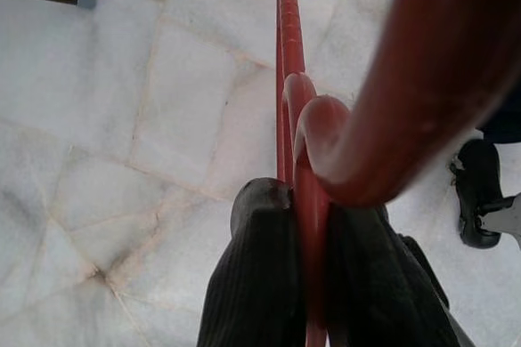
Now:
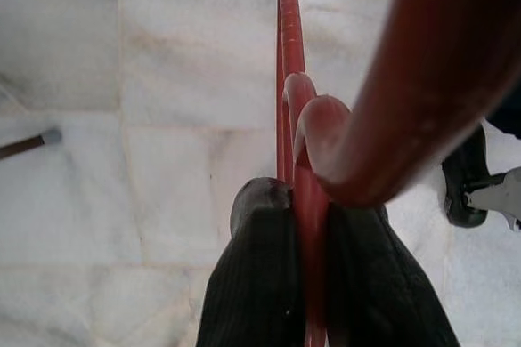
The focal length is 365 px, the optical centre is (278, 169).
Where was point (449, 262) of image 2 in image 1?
hidden
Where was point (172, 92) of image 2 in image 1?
[221, 5]
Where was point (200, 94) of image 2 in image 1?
[248, 19]
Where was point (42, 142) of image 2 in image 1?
[75, 1]
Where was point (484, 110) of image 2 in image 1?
on the gripper
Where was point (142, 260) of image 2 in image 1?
[127, 158]
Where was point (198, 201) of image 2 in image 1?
[204, 121]
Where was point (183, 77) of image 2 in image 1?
out of view
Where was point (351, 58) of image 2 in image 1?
hidden
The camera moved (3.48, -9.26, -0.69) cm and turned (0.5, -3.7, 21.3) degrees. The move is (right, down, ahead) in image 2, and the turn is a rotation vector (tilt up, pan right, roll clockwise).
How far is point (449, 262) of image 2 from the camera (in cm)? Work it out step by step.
In image 1: hidden, so can't triangulate
Estimated depth ≈ 67.7 cm
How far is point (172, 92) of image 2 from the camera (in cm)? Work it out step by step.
In image 1: (221, 5)
Lens distortion: small
With the camera's turn undone = (221, 5) rotated by (-0.5, 3.7, -21.3) degrees = (191, 38)
Shift in y = 38 - 92 = -54 px
Pixels from centre = 38 - 169 = -131 px
Depth = (focal length * move down - pixels from centre * move ahead) / shift = (365 * (-9.26) - (-131) * (-0.69)) / (-54) = (-3379.9 - 90.39) / (-54) = -3470.29 / (-54) = 64.3 cm
